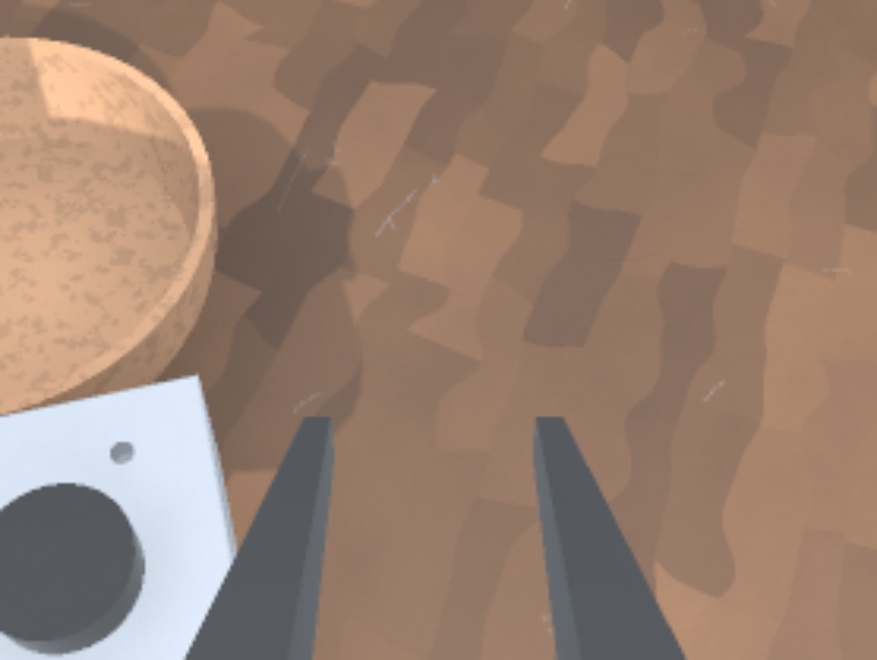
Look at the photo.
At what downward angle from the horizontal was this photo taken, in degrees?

~60 deg.

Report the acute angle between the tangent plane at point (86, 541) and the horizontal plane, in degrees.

~0 deg.

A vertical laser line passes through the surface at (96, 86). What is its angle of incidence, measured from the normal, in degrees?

~86 deg.

